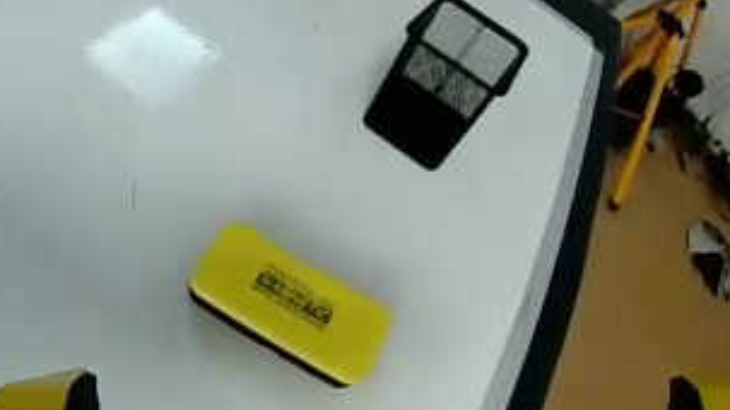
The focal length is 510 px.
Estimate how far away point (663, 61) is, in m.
1.617
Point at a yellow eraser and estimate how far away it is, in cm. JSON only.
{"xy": [299, 309], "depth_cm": 26.5}
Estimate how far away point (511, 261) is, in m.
0.373
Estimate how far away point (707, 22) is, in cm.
202.2
